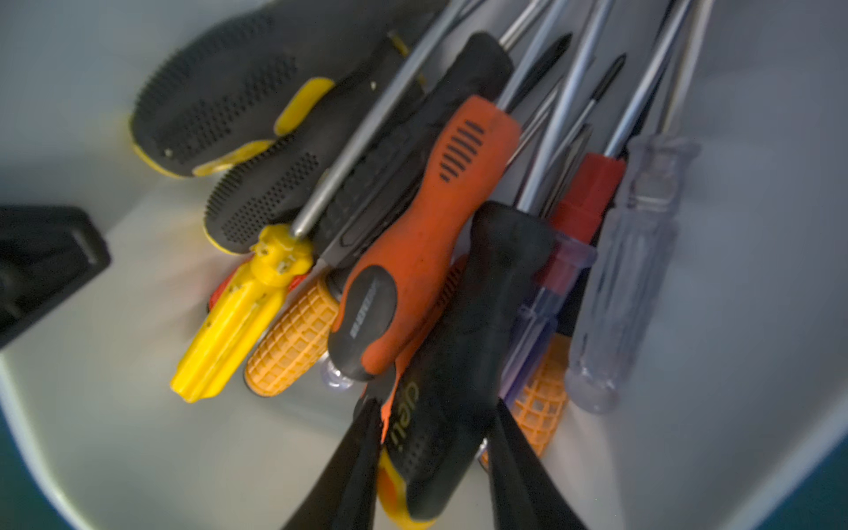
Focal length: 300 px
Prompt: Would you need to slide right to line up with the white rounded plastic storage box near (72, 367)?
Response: No.

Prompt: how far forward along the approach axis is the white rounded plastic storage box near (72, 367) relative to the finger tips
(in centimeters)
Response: 0.6 cm.

